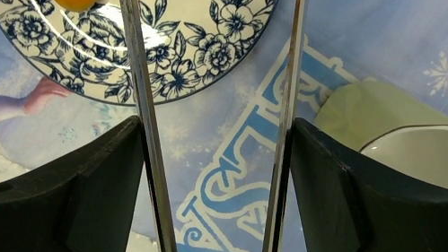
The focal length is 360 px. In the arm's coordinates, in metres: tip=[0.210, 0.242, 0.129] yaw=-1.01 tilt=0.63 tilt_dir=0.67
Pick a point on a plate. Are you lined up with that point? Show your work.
Plate: at (200, 53)
Going straight down, the gripper lands at: (229, 70)
Error right in the picture: about -0.021 m
Error up in the picture: about 0.011 m
Picture right, in the arm's axes = (cos(yaw), sin(yaw)) = (cos(-1.01), sin(-1.01)) = (0.532, -0.847)
Picture up, in the arm's axes = (-sin(yaw), cos(yaw)) = (0.847, 0.532)
Move = error right * picture right + error up * picture up = -0.021 * (0.532, -0.847) + 0.011 * (0.847, 0.532) = (-0.002, 0.024) m
Goal = tip + move = (0.210, 0.242) + (-0.002, 0.024) = (0.208, 0.266) m
Length of the move = sqrt((-0.002)^2 + 0.024^2) = 0.024 m
Lined up (within 0.02 m)? 0.024 >= 0.02, so no
